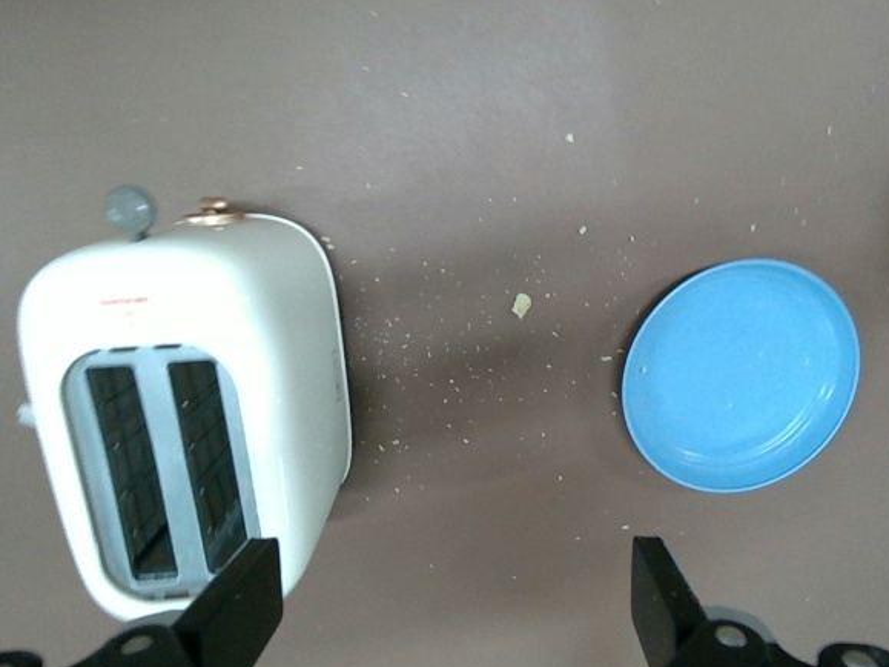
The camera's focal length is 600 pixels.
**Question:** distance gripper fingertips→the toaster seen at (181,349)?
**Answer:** approx 0.209 m

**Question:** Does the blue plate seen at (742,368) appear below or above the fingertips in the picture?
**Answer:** In the picture, the blue plate seen at (742,368) is above the fingertips.

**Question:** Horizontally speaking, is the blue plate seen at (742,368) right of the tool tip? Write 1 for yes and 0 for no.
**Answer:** 1

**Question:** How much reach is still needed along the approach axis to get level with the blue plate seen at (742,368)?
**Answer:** Around 0.331 m to go.

